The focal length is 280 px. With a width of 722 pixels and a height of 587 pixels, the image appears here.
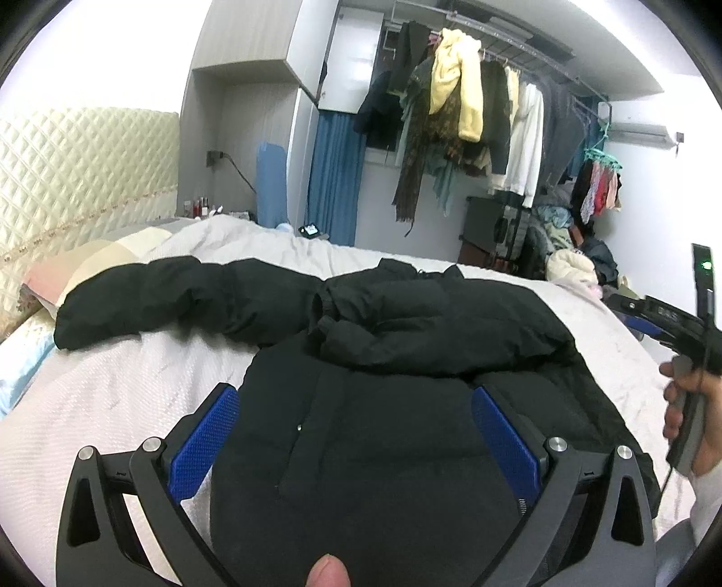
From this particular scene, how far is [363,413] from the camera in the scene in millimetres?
281

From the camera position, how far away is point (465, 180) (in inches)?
84.83

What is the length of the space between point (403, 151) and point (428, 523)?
5.789 ft

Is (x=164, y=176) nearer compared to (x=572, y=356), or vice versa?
(x=572, y=356)

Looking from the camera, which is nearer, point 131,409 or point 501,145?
point 131,409

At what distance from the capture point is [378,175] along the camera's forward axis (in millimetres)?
2144

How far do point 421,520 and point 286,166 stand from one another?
4.861 feet

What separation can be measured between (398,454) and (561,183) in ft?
7.697

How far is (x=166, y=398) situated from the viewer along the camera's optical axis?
0.856 feet

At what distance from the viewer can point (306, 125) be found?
1.473 metres

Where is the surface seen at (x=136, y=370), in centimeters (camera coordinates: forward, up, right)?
(27.6, -8.8, -29.0)

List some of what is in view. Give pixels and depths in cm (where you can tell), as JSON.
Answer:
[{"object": "phone", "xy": [310, 230]}, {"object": "quilted headboard", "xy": [77, 172]}, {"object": "large black padded jacket", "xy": [384, 407], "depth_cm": 29.0}]

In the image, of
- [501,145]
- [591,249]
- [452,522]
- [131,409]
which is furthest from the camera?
[591,249]

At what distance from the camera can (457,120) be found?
1075 millimetres

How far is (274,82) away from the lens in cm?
107.5

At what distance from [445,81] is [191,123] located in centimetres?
123.4

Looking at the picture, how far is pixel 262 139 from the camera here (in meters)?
1.247

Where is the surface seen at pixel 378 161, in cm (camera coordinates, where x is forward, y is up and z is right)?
(207.2, 117.0, 18.9)
